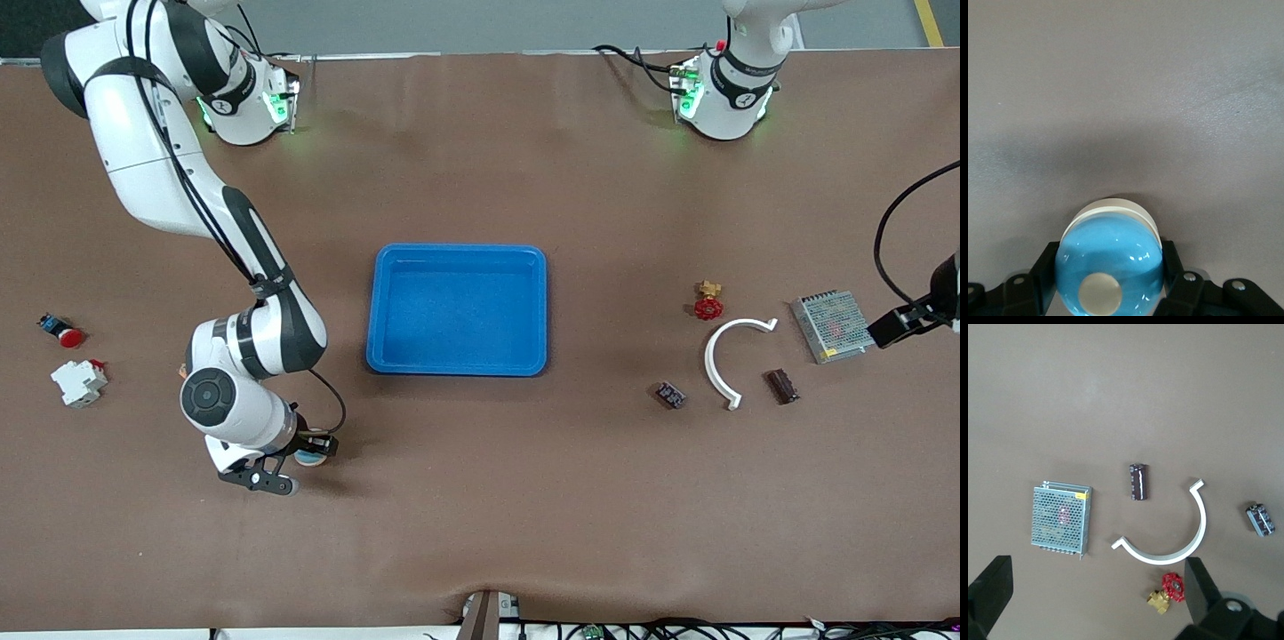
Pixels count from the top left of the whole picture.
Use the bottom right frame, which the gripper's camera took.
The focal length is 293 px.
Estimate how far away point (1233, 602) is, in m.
0.105
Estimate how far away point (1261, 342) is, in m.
0.472
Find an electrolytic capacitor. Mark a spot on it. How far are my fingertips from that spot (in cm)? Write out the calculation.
Where the fingertips would meet: pixel (1098, 572), depth ≈ 16.4 cm
Electrolytic capacitor: pixel (1138, 482), depth ≈ 50.8 cm
Forward = object depth - fingertip depth = 50.8 - 16.4 = 34.4 cm
Right of the fingertips ≈ 4.7 cm
Down from the fingertips ≈ -2.7 cm
Distance = sqrt(forward^2 + right^2 + down^2) = sqrt(34.4^2 + 4.7^2 + (-2.7)^2) = 34.8 cm
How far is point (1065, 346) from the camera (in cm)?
53.6
